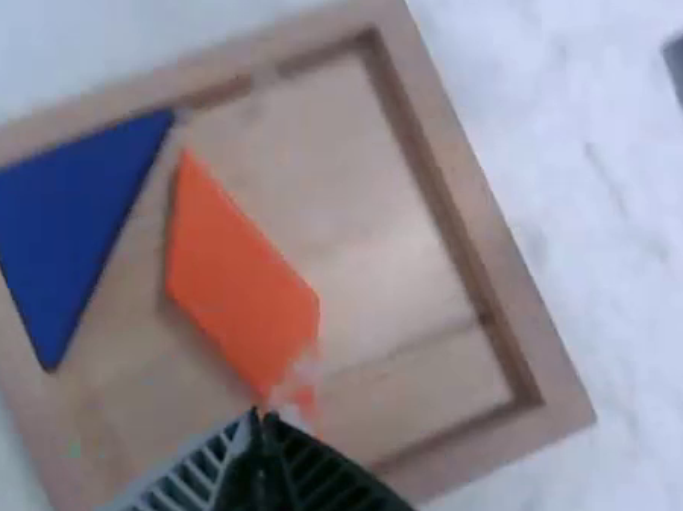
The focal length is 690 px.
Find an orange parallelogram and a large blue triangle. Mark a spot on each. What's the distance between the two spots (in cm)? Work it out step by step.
Orange parallelogram: pixel (242, 287), depth ~ 14.8 cm
Large blue triangle: pixel (64, 222), depth ~ 14.0 cm
Difference across the image ~ 3.8 cm
Depth difference = 14.8 - 14.0 = 0.8 cm
Total distance = sqrt(difference across the image**2 + depth difference**2) = sqrt(3.8**2 + 0.8**2) = 3.9 cm
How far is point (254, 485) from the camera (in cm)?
11.8
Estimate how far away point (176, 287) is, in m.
0.148
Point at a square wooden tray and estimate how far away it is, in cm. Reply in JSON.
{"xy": [500, 273], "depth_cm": 15.0}
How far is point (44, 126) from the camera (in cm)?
14.1
